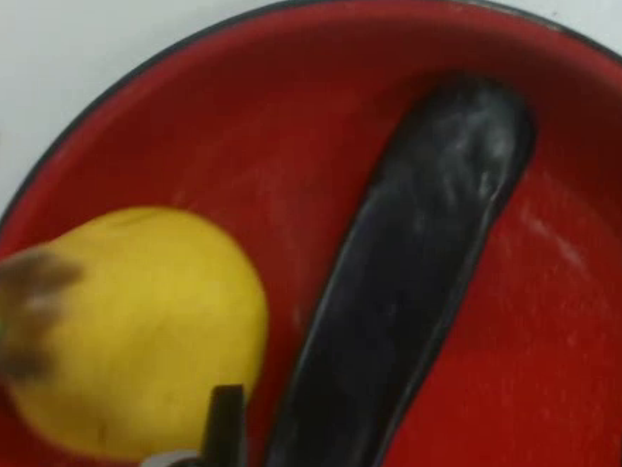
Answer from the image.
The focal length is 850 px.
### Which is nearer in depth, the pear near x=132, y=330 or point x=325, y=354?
The pear near x=132, y=330.

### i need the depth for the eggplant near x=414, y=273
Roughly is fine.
About 26 cm.

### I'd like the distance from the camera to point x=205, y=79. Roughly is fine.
About 26 cm.

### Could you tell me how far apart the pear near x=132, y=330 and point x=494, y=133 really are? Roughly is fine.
About 12 cm.

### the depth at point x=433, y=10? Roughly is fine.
About 25 cm.

